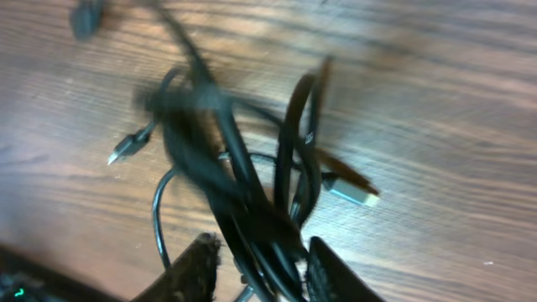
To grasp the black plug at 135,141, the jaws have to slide left.
